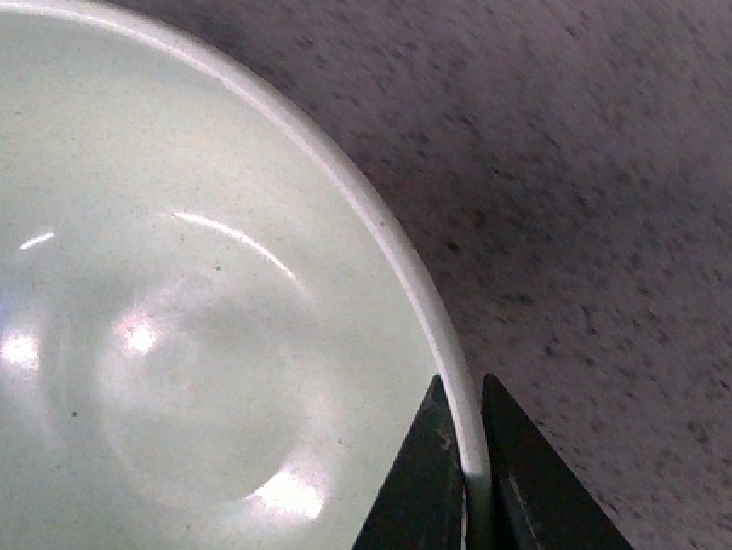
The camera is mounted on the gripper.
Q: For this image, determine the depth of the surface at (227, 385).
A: That's 14.2cm.
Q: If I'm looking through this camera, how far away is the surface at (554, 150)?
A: Its depth is about 19.3cm.
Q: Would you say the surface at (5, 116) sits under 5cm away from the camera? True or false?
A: false
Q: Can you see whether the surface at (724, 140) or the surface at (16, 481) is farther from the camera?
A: Looks like the surface at (724, 140).
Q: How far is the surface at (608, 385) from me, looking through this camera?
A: The surface at (608, 385) sits about 18.3cm away.
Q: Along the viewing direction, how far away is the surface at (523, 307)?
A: I'd estimate 19.1cm.
